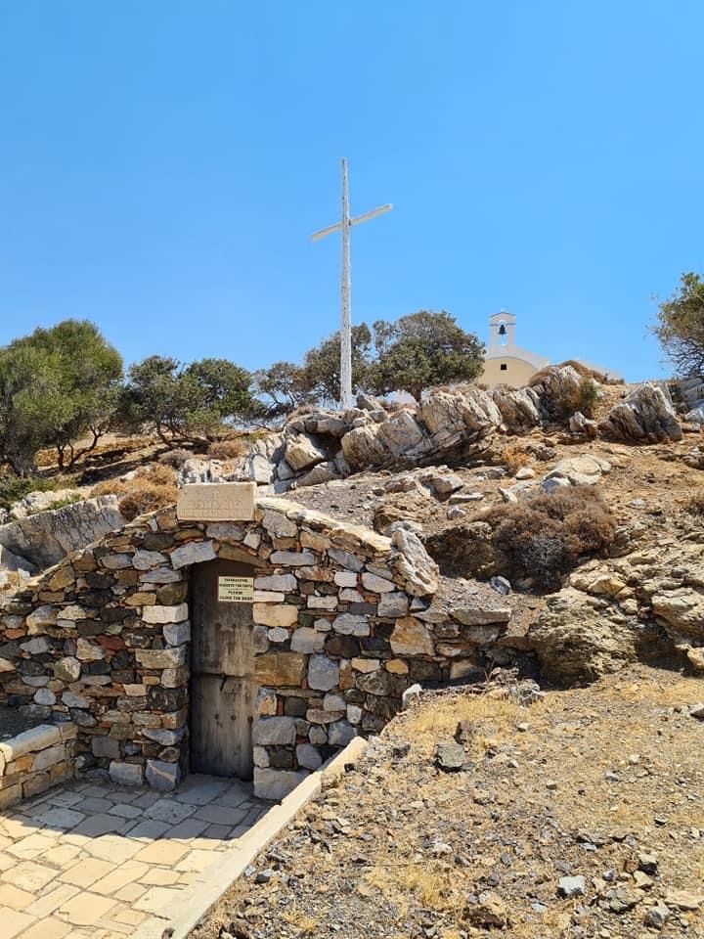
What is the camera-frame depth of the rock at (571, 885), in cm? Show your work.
Opposite edges: (557, 886), (585, 886)
Physical size across the line of sight ~ 15.7 cm
Size in the image = 585 - 557 = 28 px
Focal length ~ 610 px
Depth = focal length * physical size / size in the image = 610 * 15.7 / 28 = 342.0 cm
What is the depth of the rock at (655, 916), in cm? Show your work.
Opposite edges: (644, 915), (671, 915)
Physical size across the line of sight ~ 13.8 cm
Size in the image = 671 - 644 = 27 px
Depth = focal length * physical size / size in the image = 610 * 13.8 / 27 = 311.8 cm
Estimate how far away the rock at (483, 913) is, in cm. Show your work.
Opposite edges: (463, 911), (507, 911)
Physical size across the line of sight ~ 23.6 cm
Size in the image = 507 - 463 = 44 px
Depth = focal length * physical size / size in the image = 610 * 23.6 / 44 = 327.2 cm
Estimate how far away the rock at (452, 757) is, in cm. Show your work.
Opposite edges: (434, 757), (465, 757)
Physical size across the line of sight ~ 25.9 cm
Size in the image = 465 - 434 = 31 px
Depth = focal length * physical size / size in the image = 610 * 25.9 / 31 = 509.6 cm
